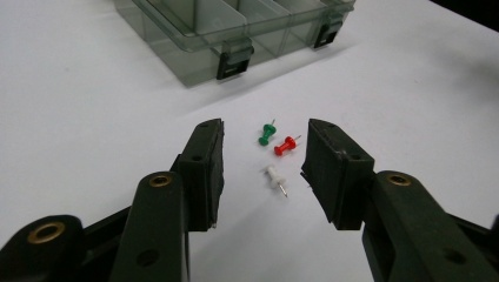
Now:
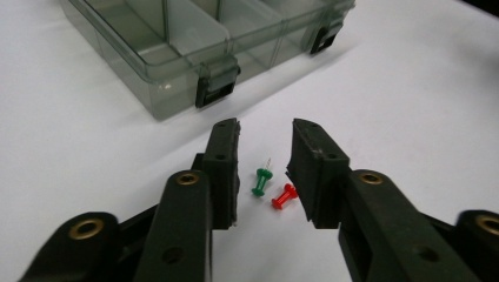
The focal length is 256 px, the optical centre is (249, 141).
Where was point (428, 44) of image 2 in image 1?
[422, 47]
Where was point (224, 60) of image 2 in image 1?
[241, 40]
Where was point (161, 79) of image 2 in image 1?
[194, 48]
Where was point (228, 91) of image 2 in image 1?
[243, 69]
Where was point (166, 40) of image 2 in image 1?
[194, 30]
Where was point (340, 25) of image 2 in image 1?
[340, 23]
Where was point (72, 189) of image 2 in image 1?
[122, 128]
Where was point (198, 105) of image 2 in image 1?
[218, 77]
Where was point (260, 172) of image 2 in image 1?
[266, 127]
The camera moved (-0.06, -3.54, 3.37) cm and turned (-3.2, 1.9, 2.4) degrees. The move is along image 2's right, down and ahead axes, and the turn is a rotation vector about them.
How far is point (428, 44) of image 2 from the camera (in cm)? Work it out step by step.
In image 1: (422, 47)
Lens distortion: small
With the camera's turn undone = (422, 47) rotated by (3.2, -1.9, -2.4) degrees = (409, 26)
Shift in x = 409 - 428 = -19 px
Pixels from centre = 409 - 249 = 160 px
Depth = (focal length * move right - pixels from centre * move ahead) / shift = (256 * (-0.06) - 160 * 3.37) / (-19) = (-15.36 - 539.2) / (-19) = -554.56 / (-19) = 29.2 cm
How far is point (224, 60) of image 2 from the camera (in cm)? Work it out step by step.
In image 1: (241, 40)
Lens distortion: small
With the camera's turn undone = (241, 40) rotated by (3.2, -1.9, -2.4) degrees = (228, 23)
Shift in y = 23 - 60 = -37 px
Pixels from centre = 23 - 141 = -118 px
Depth = (focal length * move down - pixels from centre * move ahead) / shift = (256 * (-3.54) - (-118) * 3.37) / (-37) = (-906.24 - (-397.66)) / (-37) = -508.58 / (-37) = 13.7 cm
